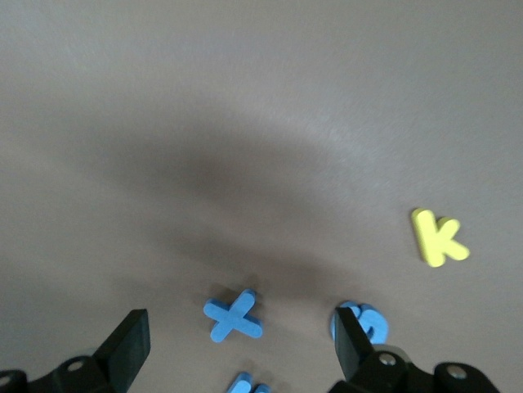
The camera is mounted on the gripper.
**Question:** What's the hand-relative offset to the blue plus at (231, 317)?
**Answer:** 0.8 cm to the left; 1.3 cm down; 2.1 cm forward

